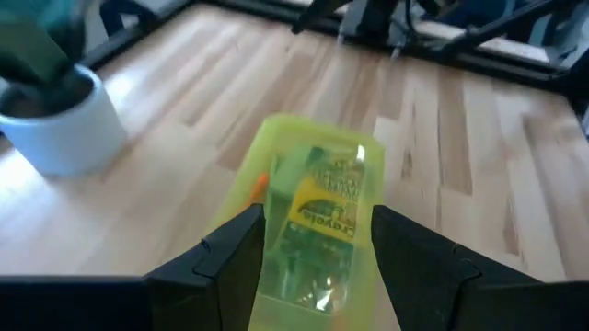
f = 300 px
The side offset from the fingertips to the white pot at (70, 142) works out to 22.7 cm to the left.
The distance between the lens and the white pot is 28.2 cm.
